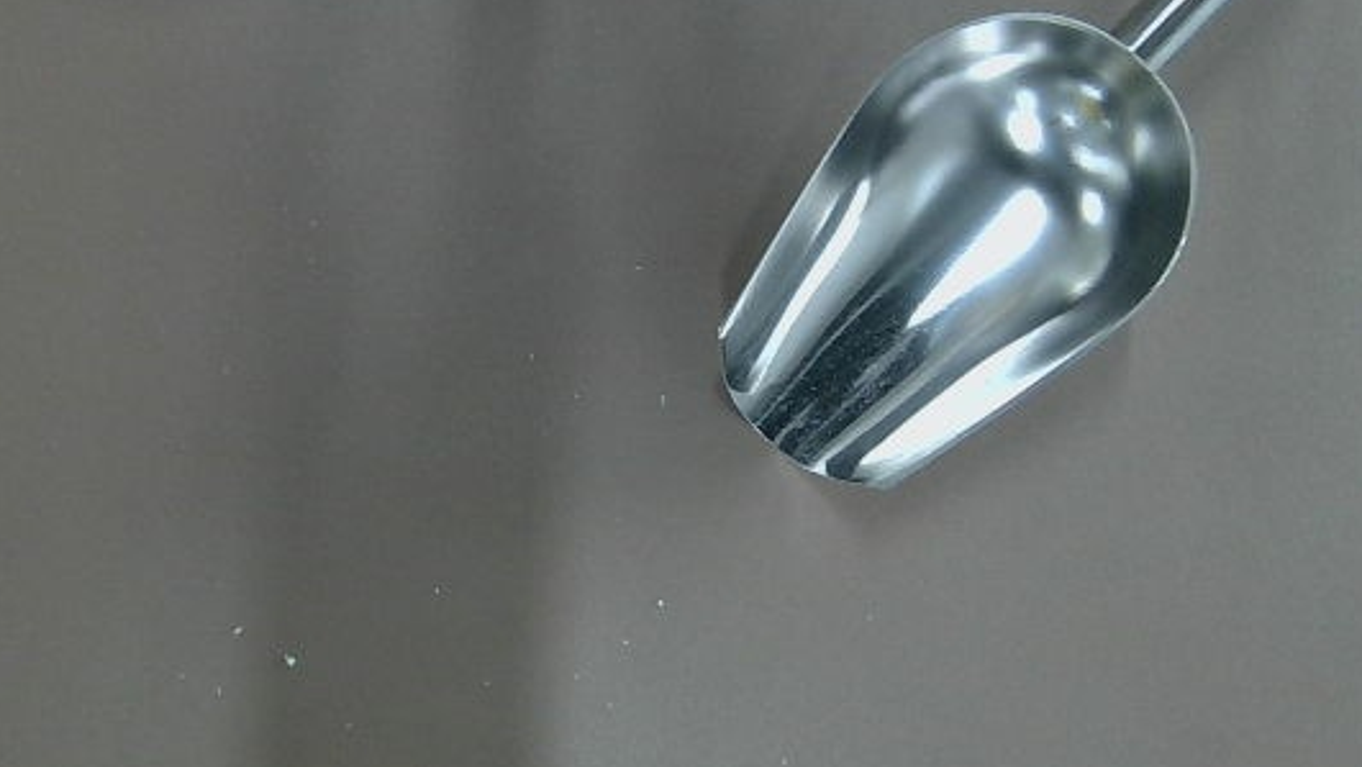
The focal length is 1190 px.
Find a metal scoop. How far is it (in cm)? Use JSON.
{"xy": [965, 244], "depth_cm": 34.9}
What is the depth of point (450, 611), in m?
0.38
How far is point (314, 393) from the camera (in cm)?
38.0
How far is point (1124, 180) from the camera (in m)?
0.34
